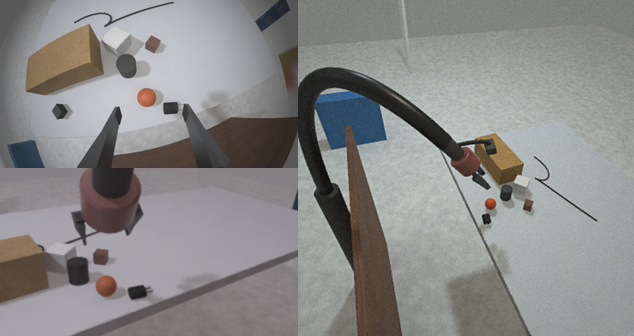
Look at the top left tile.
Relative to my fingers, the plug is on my right.
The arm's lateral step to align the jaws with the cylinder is 4.9 cm left.
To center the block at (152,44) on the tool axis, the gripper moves 0.7 cm right and 4.8 cm up.
